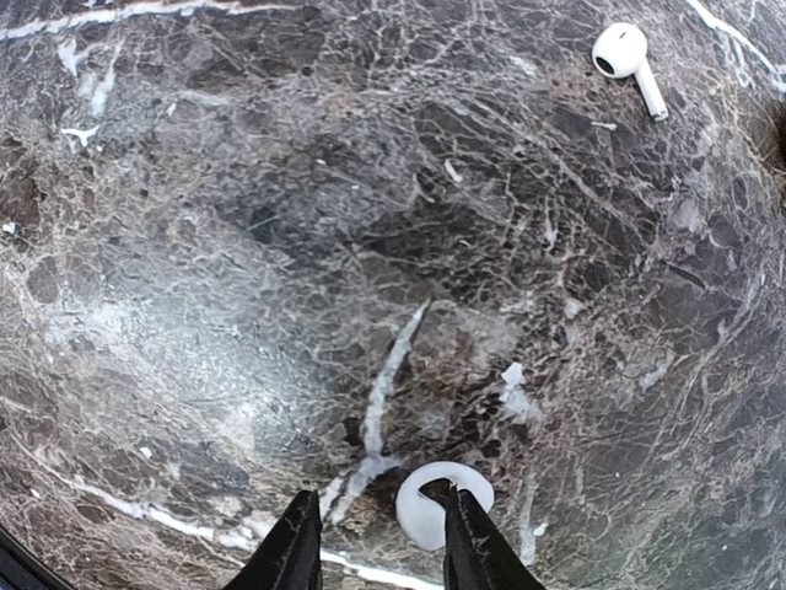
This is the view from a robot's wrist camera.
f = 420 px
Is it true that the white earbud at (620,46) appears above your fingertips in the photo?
yes

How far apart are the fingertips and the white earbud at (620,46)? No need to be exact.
roughly 14 centimetres

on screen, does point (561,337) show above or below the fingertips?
above

